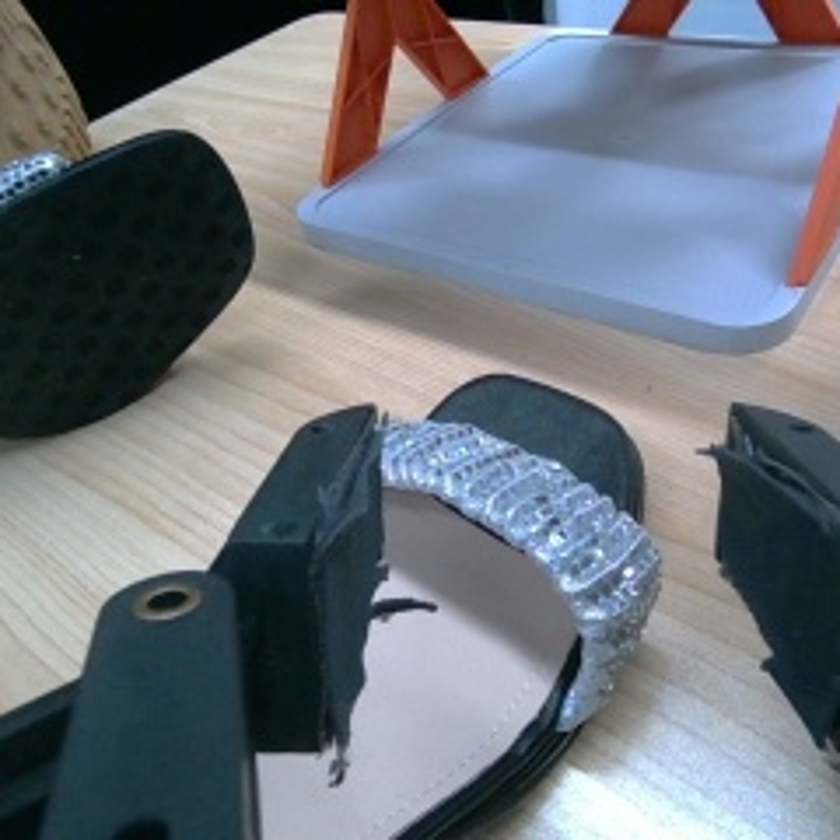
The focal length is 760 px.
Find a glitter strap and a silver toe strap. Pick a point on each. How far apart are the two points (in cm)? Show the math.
Glitter strap: pixel (512, 491), depth ≈ 17.1 cm
Silver toe strap: pixel (22, 173), depth ≈ 23.1 cm
Gap in the image plane ≈ 17.4 cm
Depth gap = 23.1 - 17.1 = 6.0 cm
Total distance = √(gap in the image plane² + depth gap²) = √(17.4² + 6.0²) = 18.4 cm
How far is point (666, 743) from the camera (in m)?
0.176
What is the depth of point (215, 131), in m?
0.495
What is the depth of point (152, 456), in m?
0.276
